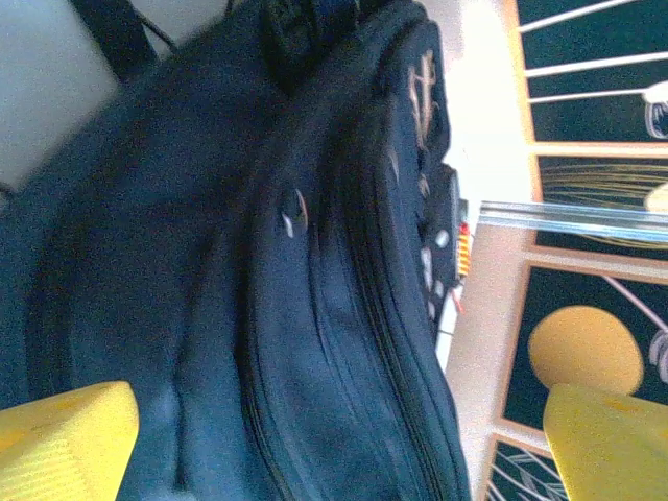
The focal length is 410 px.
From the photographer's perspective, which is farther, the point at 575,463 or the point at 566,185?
the point at 566,185

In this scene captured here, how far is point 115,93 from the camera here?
0.638ft

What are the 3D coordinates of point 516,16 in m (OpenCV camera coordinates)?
(0.178, -0.228, 0.394)

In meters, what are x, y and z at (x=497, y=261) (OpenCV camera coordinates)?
(0.347, 0.018, 0.866)

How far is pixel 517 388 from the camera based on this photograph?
31.21 inches

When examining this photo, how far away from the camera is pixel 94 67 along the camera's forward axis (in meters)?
0.18

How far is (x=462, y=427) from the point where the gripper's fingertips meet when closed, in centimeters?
82.8

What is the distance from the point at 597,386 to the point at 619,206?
33.0 cm

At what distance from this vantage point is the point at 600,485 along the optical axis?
0.251 ft

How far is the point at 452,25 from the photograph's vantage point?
1.393ft

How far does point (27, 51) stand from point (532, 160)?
2.200 feet

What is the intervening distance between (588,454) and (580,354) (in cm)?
81.1

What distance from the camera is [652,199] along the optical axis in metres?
0.69

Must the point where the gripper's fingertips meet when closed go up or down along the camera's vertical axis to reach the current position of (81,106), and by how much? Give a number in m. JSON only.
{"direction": "up", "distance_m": 0.100}

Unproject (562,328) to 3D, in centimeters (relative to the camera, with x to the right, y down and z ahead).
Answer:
(44.1, 14.4, 78.6)

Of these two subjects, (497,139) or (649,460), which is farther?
(497,139)

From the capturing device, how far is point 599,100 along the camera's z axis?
481 mm

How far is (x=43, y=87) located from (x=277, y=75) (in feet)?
0.34

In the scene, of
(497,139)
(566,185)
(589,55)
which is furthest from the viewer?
(566,185)

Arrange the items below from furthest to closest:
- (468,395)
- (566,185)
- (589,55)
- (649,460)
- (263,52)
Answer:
(468,395)
(566,185)
(589,55)
(263,52)
(649,460)

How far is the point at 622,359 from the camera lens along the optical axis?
73.3 cm

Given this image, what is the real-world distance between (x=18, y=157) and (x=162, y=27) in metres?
0.10

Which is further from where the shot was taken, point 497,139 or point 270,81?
point 497,139

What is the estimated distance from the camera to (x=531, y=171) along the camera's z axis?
0.70 m

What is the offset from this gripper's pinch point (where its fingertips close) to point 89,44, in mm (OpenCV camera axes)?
(-109, -127, 88)

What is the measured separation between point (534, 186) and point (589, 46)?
1.229 feet

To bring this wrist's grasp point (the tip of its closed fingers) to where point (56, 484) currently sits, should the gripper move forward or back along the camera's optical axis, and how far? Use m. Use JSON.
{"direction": "back", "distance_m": 0.026}
